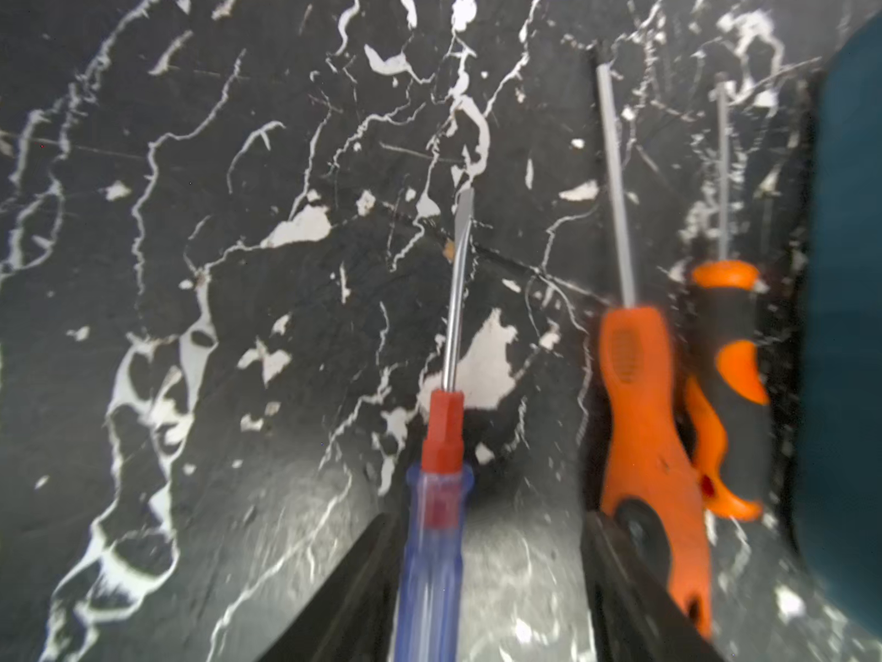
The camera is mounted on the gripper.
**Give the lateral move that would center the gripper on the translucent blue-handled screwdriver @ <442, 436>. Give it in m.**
Roughly 0.017 m to the left for the translucent blue-handled screwdriver @ <442, 436>.

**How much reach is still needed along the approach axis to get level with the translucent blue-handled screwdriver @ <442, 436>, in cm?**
2.6 cm more.

